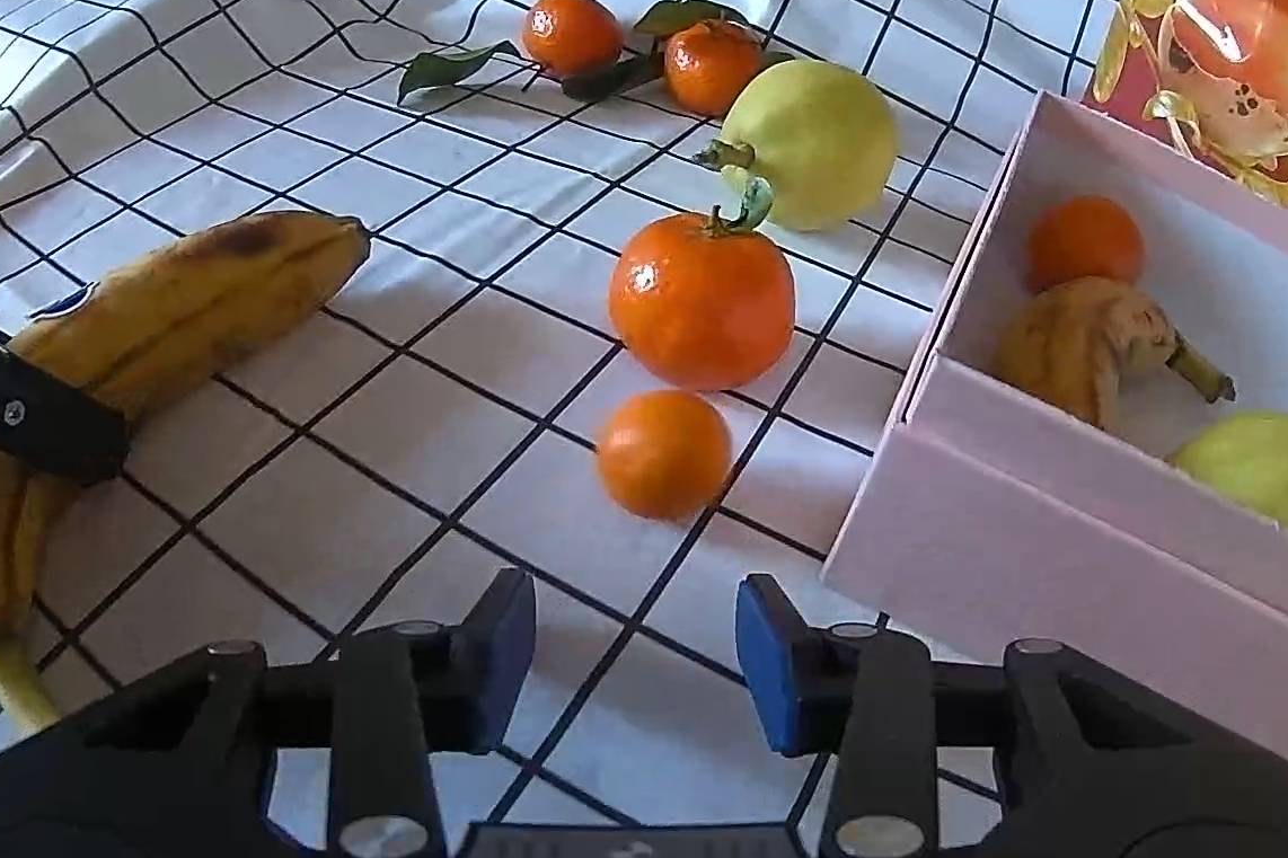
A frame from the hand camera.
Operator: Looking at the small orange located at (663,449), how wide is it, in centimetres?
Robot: I'd estimate 3.0 centimetres.
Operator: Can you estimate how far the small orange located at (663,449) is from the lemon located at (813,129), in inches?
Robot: Close to 5.3 inches.
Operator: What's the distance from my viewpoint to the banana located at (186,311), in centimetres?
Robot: Looks like 18.6 centimetres.
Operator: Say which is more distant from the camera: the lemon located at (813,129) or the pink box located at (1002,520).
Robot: Looks like the lemon.
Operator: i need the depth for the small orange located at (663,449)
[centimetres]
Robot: Approximately 17.8 centimetres.
